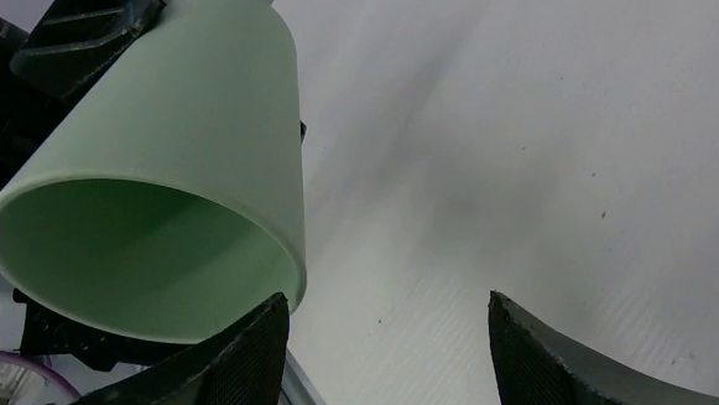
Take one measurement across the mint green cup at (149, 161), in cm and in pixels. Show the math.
Actual span ≈ 10.5 cm
Endpoints: (146, 34), (154, 340)
Span in the image = sqrt((154 - 146)^2 + (340 - 34)^2) = 306 px
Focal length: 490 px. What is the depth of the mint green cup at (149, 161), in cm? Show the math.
Distance = focal length * actual span / span in the image = 490 * 10.5 / 306 = 16.8 cm
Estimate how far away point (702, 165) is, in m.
0.239
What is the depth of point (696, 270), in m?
0.226
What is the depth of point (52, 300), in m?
0.143
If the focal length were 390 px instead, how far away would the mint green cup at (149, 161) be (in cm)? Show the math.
Distance = focal length * actual span / span in the image = 390 * 10.5 / 306 = 13.4 cm
